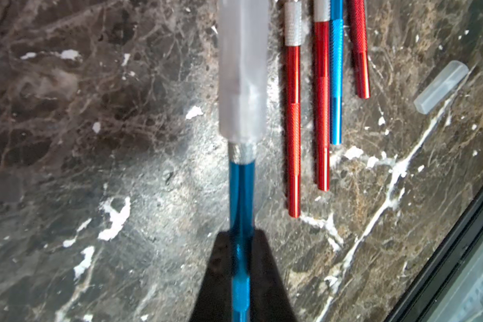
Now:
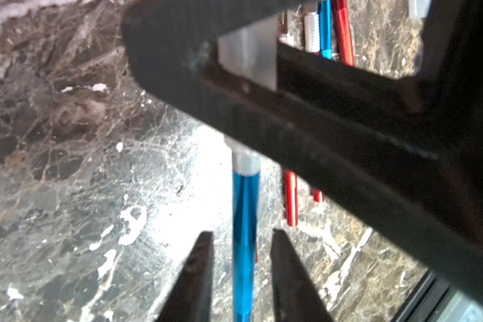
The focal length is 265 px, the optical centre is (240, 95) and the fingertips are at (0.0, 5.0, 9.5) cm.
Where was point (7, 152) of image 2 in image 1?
out of view
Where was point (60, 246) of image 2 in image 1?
[27, 243]
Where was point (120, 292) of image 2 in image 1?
[100, 293]
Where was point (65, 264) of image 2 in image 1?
[33, 263]
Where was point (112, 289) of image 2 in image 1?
[91, 290]
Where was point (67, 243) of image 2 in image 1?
[35, 240]
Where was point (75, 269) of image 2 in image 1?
[46, 269]
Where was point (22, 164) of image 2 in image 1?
out of view
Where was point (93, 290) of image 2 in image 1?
[68, 291]
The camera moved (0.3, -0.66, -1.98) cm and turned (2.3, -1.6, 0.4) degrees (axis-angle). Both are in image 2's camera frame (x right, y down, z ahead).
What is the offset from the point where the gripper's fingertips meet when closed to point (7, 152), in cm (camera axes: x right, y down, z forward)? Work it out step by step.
Match in image 1: out of view, so can't triangulate
Depth ≈ 11.6 cm
Right of the camera = (x - centre x) * depth / focal length = (7 - 240) * 11.6 / 265 = -10.2 cm
Down from the camera = (y - centre y) * depth / focal length = (152 - 95) * 11.6 / 265 = 2.5 cm
From the fingertips = (right, down, depth) - fingertips = (-10.2, 2.5, 11.6) - (0.0, 5.0, 9.5) = (-10.2, -2.5, 2.1) cm
Would the fingertips close on that exact spot? no
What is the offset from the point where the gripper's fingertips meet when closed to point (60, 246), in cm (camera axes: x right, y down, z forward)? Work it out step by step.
Match in image 1: (27, 243)
Lens distortion: small
Without the rotation = (27, 243) rotated by (-2.3, 1.6, -0.4) degrees = (35, 255)
Shift in x = 35 - 60 = -25 px
Pixels from centre = 35 - 240 = -205 px
Depth = (focal length * move right - pixels from centre * move ahead) / shift = (265 * 0.3 - (-205) * (-1.98)) / (-25) = (79.5 - 405.9) / (-25) = -326.4 / (-25) = 13.1 cm
Right of the camera ≈ -9.0 cm
Down from the camera ≈ 7.1 cm
From the fingertips = (right, down, depth) - fingertips = (-9.0, 7.1, 13.1) - (0.0, 5.0, 9.5) = (-9.0, 2.1, 3.6) cm
Would the fingertips close on that exact spot? no
